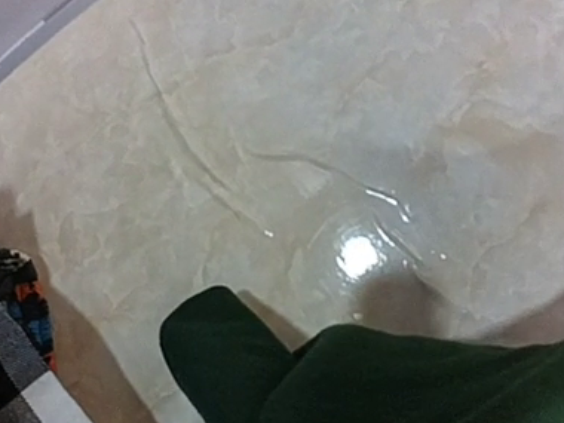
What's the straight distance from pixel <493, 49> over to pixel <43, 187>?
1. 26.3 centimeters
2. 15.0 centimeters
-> 1
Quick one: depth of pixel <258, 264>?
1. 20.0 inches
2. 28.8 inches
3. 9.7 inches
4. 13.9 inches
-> 3
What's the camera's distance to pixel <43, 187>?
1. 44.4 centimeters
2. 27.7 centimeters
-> 2
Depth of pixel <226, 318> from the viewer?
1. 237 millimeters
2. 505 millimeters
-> 1
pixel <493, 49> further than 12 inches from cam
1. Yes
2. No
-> 2
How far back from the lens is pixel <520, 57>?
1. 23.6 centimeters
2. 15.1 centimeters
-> 1
